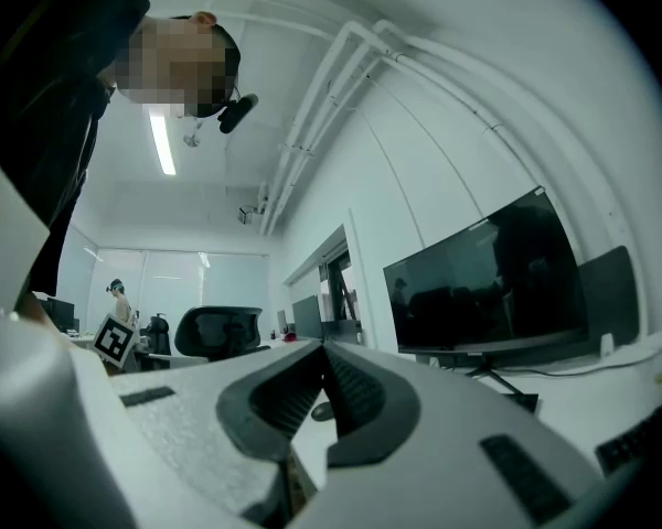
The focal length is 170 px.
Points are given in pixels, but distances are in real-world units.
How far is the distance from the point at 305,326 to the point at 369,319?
611 mm

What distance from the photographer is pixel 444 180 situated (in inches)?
25.90

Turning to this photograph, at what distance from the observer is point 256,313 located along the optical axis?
636mm

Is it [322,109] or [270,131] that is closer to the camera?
[322,109]

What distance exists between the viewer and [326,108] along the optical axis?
47.13 inches

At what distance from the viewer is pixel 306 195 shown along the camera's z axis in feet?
7.36

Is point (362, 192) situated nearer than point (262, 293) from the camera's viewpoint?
Yes

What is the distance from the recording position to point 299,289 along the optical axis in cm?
271.3

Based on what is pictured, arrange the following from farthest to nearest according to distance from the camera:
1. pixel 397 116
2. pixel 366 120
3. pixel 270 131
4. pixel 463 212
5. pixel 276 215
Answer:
pixel 276 215, pixel 270 131, pixel 366 120, pixel 397 116, pixel 463 212

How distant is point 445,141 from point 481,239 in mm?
619

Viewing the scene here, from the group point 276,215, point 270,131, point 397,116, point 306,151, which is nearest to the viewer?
point 397,116

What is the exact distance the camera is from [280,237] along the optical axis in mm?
3311

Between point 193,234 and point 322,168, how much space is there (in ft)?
8.62

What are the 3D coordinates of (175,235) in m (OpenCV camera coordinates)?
(-2.854, -0.530, 2.402)

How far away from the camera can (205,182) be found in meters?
2.63

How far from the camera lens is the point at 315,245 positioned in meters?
1.87

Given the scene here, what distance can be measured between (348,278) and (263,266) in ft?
6.12

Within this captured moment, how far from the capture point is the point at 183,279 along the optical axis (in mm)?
2313

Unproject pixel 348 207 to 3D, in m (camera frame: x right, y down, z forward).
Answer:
(0.141, -0.469, 1.334)

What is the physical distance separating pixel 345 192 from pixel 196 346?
142.1 centimetres

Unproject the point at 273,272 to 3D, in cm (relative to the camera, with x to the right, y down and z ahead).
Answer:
(-109.3, 15.8, 306.2)

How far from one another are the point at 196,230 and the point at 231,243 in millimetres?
717

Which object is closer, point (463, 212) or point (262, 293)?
point (463, 212)
